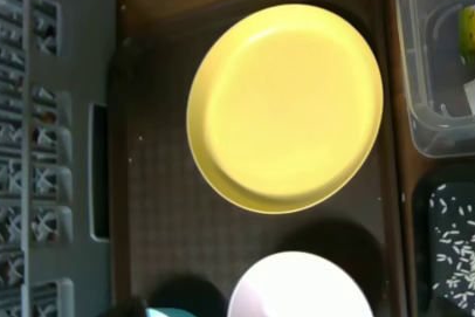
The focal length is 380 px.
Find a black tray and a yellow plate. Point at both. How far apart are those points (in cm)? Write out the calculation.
Black tray: at (184, 234), depth ≈ 38.7 cm
Yellow plate: at (284, 100), depth ≈ 34.9 cm
Offset in the image plane ≈ 16.4 cm
Depth offset = 38.7 - 34.9 = 3.8 cm
Total distance = √(offset in the image plane² + depth offset²) = √(16.4² + 3.8²) = 16.8 cm
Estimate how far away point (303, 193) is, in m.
0.34
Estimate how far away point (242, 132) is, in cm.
36.4
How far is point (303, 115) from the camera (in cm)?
34.2
